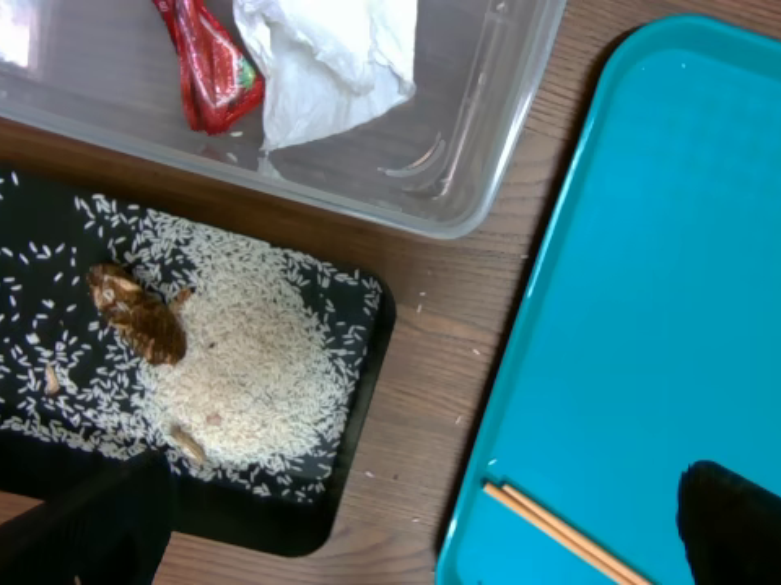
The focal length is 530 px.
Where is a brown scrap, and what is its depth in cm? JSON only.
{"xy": [143, 322], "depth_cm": 30.4}
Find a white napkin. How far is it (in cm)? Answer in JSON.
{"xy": [327, 46], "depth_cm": 26.4}
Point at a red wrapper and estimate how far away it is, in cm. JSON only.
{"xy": [223, 83], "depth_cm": 27.6}
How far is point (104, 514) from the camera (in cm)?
7.5
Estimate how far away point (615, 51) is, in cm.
29.4
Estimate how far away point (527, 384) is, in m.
0.34
